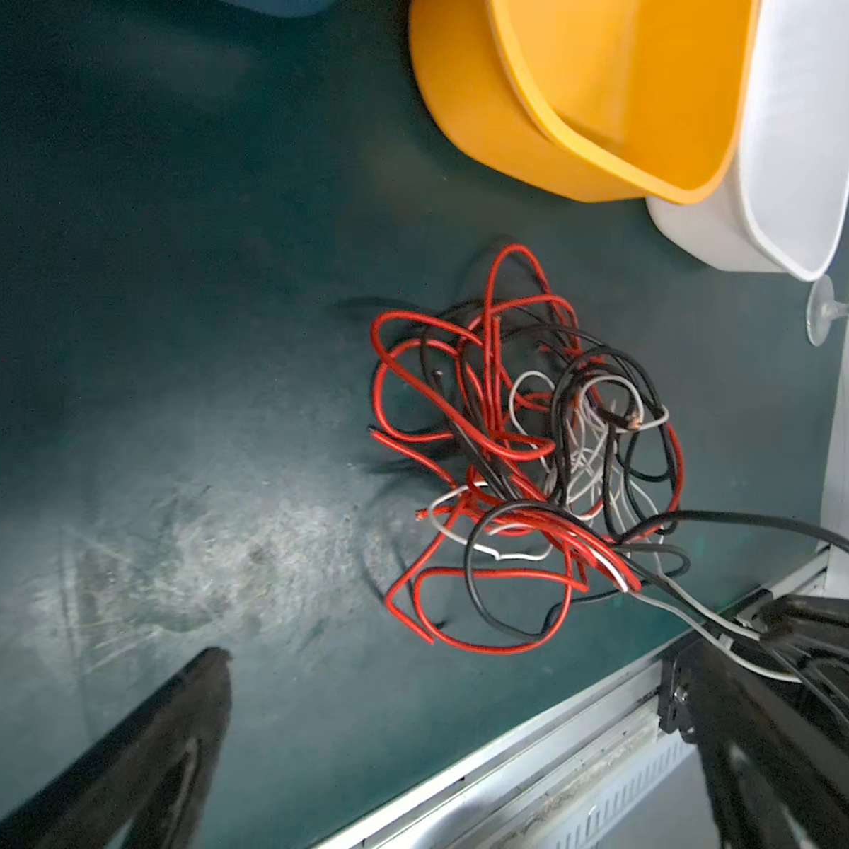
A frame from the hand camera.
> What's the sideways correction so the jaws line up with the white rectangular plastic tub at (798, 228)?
24.7cm right
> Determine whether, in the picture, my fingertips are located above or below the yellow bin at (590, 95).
below
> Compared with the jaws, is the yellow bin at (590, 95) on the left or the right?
right
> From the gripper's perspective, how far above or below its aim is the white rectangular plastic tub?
4.4cm up
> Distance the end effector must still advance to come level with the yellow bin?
23.4cm
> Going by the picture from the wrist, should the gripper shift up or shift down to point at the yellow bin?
up
